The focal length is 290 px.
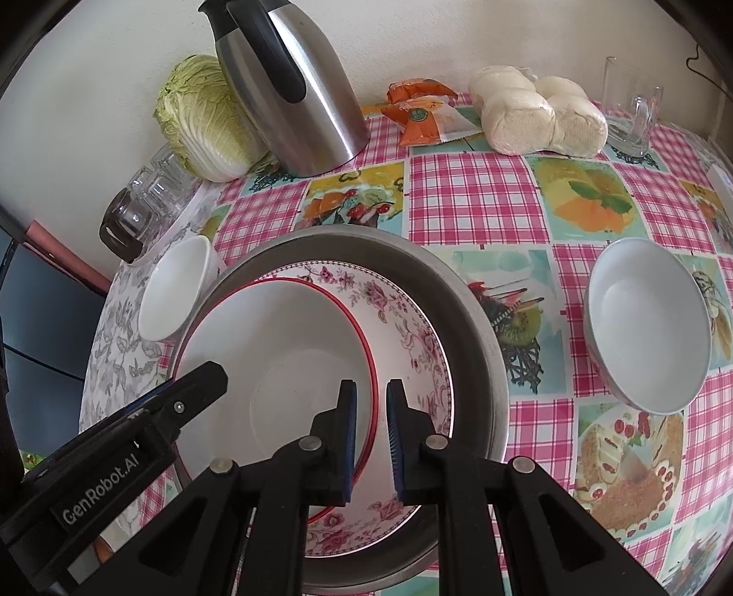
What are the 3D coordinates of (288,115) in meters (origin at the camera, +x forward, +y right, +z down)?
(0.254, -0.082, -0.197)

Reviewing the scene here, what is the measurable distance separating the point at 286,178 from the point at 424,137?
187 mm

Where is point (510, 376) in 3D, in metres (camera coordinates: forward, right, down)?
(0.167, 0.095, 0.051)

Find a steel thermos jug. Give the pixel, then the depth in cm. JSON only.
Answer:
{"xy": [298, 88], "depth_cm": 19.1}

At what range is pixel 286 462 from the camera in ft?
0.216

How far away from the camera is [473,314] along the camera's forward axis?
0.435 ft

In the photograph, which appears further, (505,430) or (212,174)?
(212,174)

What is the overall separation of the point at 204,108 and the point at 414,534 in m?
0.439

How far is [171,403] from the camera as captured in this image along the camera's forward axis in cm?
9.1

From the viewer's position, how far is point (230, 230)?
0.325 m

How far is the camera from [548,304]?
17.8 centimetres

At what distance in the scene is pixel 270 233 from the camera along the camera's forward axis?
29.5cm

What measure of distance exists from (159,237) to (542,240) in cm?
57.1

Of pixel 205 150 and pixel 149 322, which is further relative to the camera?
pixel 205 150

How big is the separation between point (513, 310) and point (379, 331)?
9.9 cm

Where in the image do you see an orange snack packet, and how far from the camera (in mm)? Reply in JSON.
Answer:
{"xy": [424, 116], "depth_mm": 254}

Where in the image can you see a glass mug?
(634, 111)

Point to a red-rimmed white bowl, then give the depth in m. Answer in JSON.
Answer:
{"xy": [275, 349], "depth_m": 0.167}

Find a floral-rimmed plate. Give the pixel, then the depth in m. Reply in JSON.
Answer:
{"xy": [415, 339], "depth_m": 0.151}

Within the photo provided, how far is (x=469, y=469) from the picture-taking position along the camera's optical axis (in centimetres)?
6.2

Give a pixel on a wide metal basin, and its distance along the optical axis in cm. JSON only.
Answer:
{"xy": [466, 321], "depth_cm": 13.4}

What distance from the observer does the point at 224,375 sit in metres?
0.130

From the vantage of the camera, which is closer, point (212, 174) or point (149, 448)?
point (149, 448)
